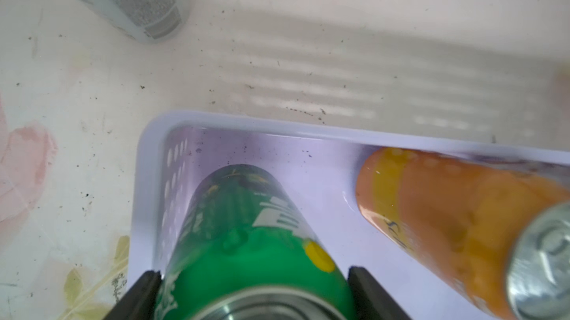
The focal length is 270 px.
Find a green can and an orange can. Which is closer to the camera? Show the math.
Green can: at (254, 313), depth ~ 6.4 cm
Orange can: at (476, 218), depth ~ 11.7 cm
Comparison: 6.4 < 11.7
Closer: green can
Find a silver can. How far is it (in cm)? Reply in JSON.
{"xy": [565, 267], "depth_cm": 10.9}
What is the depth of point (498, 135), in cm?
23.2
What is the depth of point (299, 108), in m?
0.208
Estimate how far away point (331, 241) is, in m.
0.219
